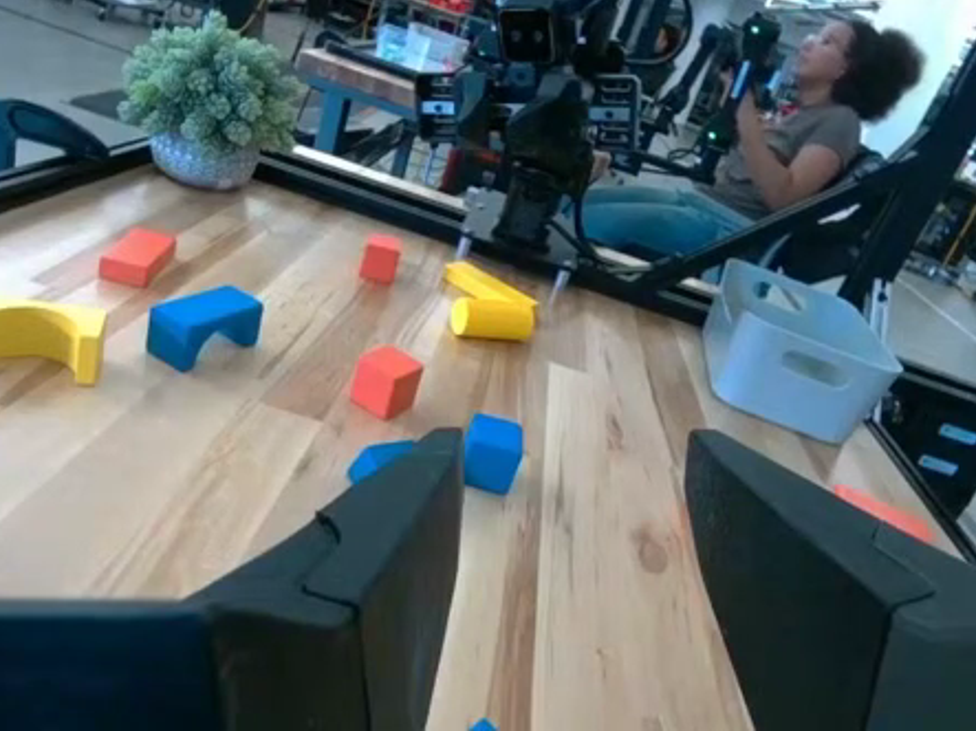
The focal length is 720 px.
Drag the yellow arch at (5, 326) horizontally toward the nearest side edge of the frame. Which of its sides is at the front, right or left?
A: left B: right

A

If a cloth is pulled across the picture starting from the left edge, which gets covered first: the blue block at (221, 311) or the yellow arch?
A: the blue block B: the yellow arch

B

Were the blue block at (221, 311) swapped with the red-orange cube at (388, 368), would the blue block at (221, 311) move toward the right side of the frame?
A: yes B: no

A

